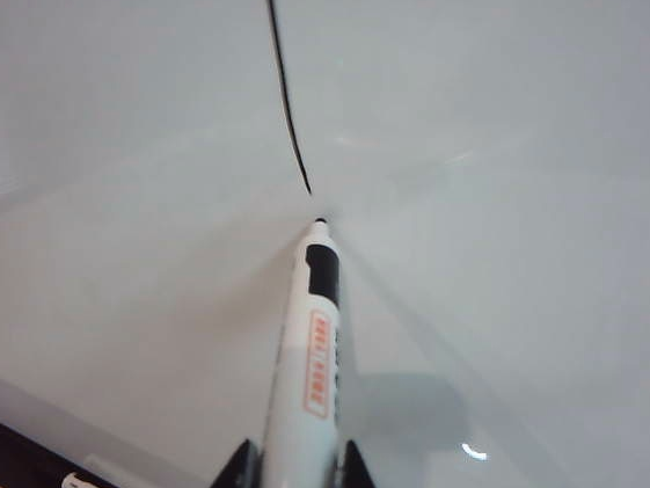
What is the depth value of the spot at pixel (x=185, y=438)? 320 millimeters
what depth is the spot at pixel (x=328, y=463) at 91 millimeters
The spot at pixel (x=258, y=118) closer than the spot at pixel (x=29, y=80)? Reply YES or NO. YES
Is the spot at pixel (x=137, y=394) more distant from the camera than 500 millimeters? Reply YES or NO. NO
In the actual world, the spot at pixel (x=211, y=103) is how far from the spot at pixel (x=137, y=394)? 205 millimeters
